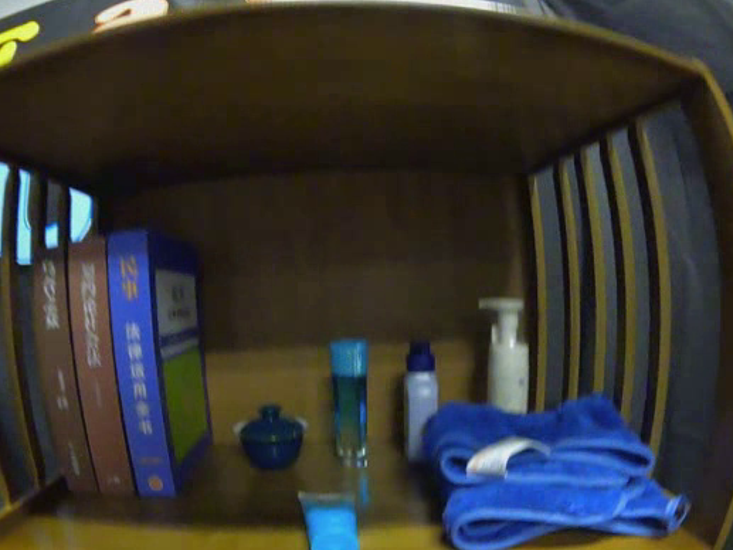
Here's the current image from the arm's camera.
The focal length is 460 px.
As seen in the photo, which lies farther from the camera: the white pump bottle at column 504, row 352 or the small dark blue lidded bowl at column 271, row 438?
The white pump bottle
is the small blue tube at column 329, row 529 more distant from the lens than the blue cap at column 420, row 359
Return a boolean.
False
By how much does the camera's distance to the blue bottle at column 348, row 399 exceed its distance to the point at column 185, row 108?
117 millimeters
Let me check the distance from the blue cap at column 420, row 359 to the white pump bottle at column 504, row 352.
95 millimeters
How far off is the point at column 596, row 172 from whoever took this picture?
425 millimeters
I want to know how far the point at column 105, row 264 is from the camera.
357 millimeters
